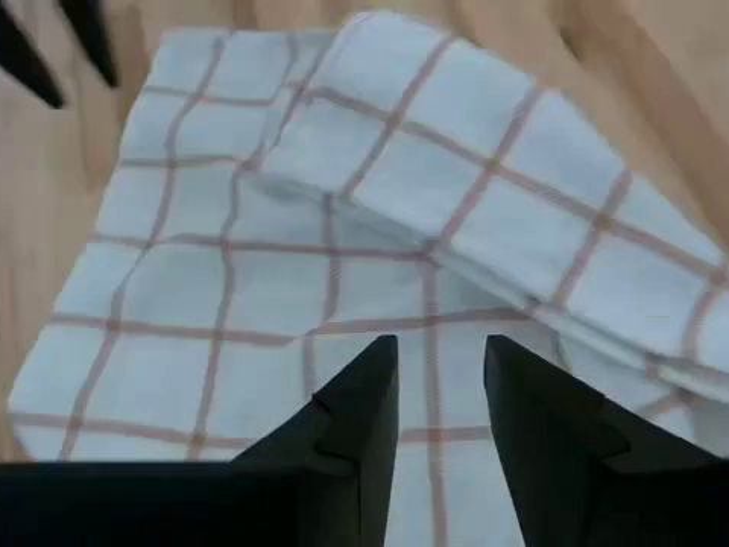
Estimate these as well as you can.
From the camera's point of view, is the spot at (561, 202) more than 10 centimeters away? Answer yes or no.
Yes

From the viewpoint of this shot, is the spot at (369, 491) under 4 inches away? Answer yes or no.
Yes

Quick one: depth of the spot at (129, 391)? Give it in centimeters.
28.6 centimeters

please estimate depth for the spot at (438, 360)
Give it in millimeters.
246 millimeters

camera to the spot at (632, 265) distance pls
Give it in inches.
8.5 inches

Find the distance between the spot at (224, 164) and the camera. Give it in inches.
12.7 inches

